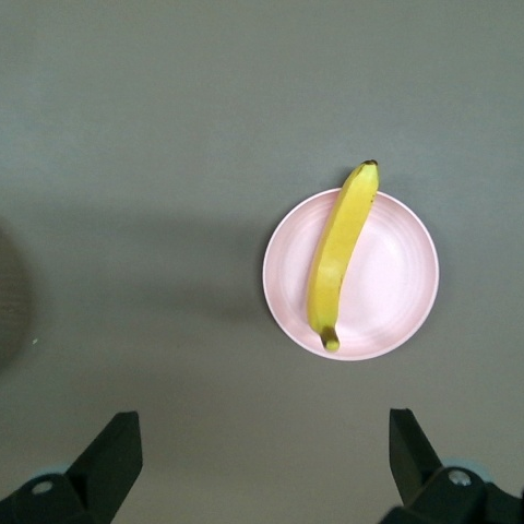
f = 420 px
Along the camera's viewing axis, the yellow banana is 0.444 meters out.
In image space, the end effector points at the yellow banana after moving up.
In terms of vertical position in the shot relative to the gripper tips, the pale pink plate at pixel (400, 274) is further up.
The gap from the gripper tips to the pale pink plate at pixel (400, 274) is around 0.352 meters.
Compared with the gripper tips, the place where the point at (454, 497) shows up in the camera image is lower.
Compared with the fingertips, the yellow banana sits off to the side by 0.063 meters to the right.
